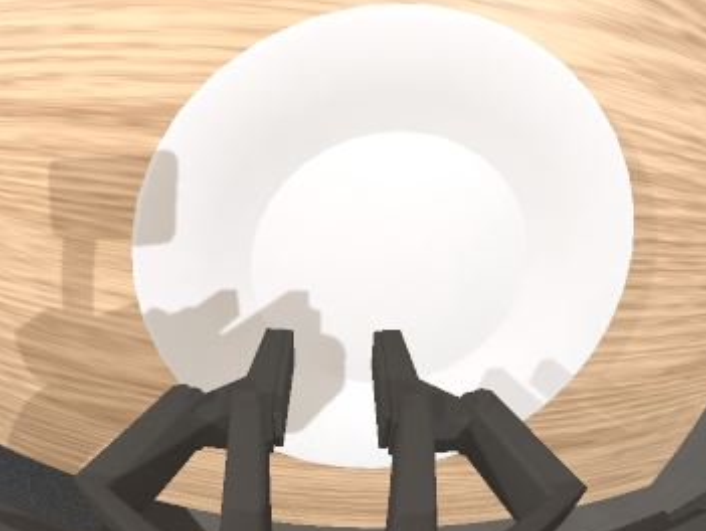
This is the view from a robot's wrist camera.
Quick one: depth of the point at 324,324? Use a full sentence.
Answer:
In camera coordinates, the point at 324,324 has a depth of 7.5 inches.
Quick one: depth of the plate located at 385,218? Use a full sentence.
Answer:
In camera coordinates, the plate located at 385,218 has a depth of 6.7 inches.
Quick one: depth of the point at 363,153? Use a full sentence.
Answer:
In camera coordinates, the point at 363,153 has a depth of 6.2 inches.
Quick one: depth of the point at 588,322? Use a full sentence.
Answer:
In camera coordinates, the point at 588,322 has a depth of 7.2 inches.
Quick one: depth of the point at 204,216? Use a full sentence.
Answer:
In camera coordinates, the point at 204,216 has a depth of 6.2 inches.
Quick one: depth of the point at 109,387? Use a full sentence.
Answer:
In camera coordinates, the point at 109,387 has a depth of 8.4 inches.
